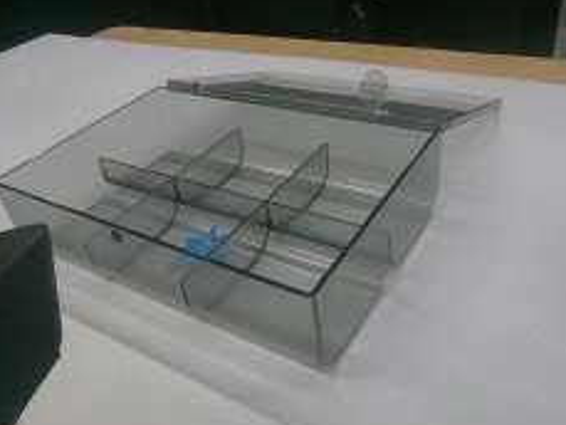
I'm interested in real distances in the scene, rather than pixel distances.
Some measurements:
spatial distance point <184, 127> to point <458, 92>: 7.7 in
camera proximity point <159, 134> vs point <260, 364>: point <260, 364>
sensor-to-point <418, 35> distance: 82.4 in
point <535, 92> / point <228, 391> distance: 11.8 in
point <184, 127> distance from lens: 13.5 in
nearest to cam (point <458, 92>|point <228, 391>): point <228, 391>
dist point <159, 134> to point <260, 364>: 7.5 in
